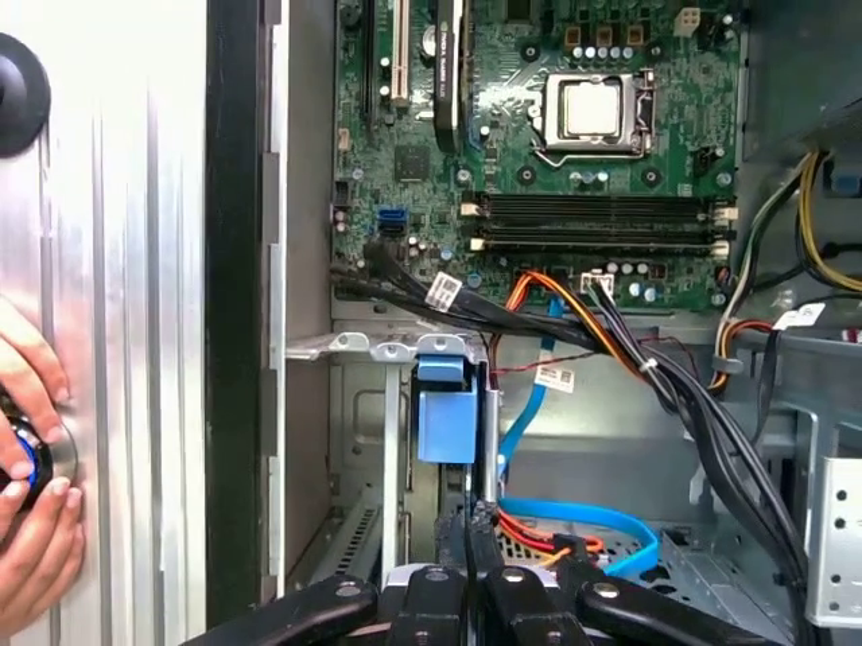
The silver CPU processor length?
I make the silver CPU processor about 7.2 cm.
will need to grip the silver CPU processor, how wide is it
Around 4.9 cm across.
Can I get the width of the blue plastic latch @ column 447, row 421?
2.2 cm, roughly.
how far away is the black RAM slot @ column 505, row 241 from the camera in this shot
It's 31.7 cm away.
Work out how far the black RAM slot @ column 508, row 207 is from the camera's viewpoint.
32.2 cm or so.
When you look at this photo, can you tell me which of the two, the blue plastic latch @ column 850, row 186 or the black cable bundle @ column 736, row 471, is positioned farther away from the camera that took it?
Looks like the blue plastic latch.
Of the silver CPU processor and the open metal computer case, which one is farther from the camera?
The silver CPU processor is further.
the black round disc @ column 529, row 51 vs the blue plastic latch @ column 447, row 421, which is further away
The black round disc is the farther one.
